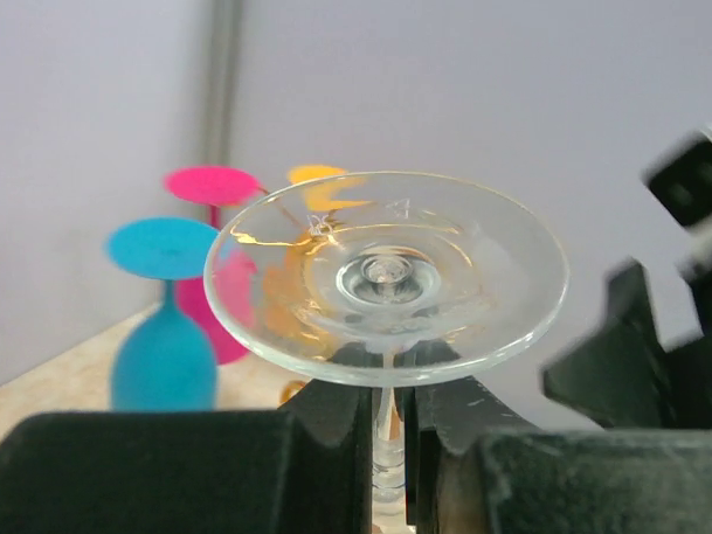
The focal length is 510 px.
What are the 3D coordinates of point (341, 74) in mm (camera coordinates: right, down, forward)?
(-16, -241, 631)

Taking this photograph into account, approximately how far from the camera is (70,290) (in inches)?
26.16

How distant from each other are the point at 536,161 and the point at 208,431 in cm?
57.9

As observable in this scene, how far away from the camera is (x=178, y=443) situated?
35mm

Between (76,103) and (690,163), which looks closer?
(690,163)

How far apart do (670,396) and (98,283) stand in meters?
0.69

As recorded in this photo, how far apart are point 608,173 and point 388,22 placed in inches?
11.87

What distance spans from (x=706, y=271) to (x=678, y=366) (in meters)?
0.05

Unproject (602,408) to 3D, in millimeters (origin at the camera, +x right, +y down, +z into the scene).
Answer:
(97, 56, 191)

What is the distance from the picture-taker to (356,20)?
1.953ft

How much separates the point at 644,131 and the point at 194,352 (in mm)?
471

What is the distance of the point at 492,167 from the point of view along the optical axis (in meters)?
0.58

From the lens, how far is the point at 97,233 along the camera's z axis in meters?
0.66

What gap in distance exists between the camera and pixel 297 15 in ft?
2.07

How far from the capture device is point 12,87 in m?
0.51

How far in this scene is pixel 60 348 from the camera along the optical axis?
0.69 m

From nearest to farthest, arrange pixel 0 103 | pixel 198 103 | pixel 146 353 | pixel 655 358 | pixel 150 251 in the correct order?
pixel 655 358 < pixel 150 251 < pixel 146 353 < pixel 0 103 < pixel 198 103

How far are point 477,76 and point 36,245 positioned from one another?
0.53 metres

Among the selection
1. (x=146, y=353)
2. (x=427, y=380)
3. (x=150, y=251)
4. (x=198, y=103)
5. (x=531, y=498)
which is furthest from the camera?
(x=198, y=103)

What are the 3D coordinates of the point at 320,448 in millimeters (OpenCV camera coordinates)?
(-3, 16, 44)

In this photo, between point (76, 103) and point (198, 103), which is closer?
point (76, 103)

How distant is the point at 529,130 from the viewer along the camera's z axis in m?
0.55

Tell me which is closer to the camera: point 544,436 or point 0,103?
point 544,436
